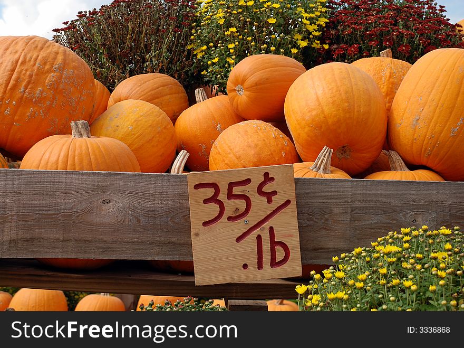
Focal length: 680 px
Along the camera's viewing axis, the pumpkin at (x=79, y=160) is 1.49 metres out.
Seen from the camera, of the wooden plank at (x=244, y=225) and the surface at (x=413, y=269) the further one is the wooden plank at (x=244, y=225).
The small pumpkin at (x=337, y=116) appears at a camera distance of 1.57 metres.
